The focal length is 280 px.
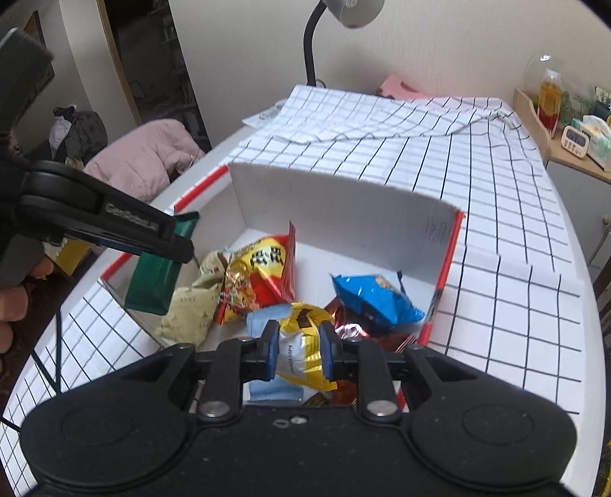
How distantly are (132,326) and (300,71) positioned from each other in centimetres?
94.3

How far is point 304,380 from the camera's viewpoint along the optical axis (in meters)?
0.14

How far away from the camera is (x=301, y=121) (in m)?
0.67

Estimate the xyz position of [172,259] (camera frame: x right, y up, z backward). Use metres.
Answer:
(-0.090, 0.001, -0.186)

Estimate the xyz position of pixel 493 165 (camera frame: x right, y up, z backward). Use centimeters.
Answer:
(38.3, 18.9, -44.5)

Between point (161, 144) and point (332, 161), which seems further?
point (161, 144)

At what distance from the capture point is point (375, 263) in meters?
0.32

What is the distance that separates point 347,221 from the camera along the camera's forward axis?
0.30 metres

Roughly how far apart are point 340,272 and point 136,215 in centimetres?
24.7

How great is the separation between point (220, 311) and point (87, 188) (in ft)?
0.67

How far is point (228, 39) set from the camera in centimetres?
81.8

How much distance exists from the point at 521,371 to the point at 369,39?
0.94 m

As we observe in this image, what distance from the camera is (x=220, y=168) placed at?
336mm

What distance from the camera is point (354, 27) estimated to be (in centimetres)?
50.3

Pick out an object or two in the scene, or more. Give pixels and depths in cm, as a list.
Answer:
- white cardboard box (336, 214): 30.7 cm
- gold-and-silver wrapper (302, 344): 13.9 cm

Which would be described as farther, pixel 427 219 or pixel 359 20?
pixel 359 20

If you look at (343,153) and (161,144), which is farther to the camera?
(161,144)

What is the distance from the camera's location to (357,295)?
21.2 centimetres
